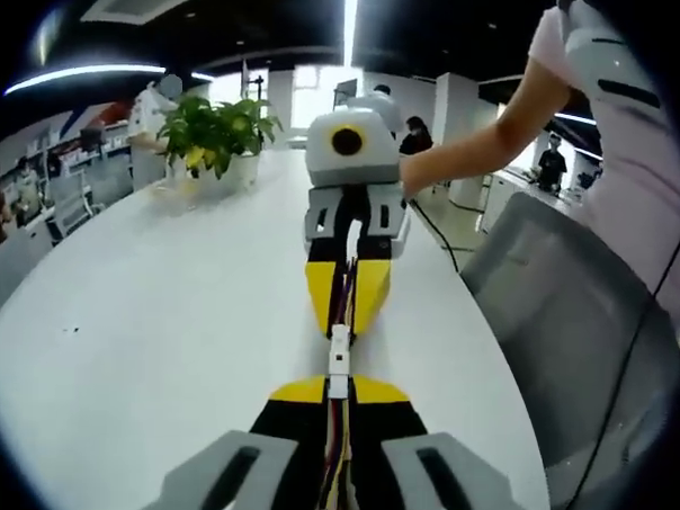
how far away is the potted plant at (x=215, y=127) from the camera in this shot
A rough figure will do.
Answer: 52cm.
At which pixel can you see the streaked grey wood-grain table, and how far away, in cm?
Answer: Not in frame.
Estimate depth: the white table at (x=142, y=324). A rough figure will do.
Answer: 22cm.
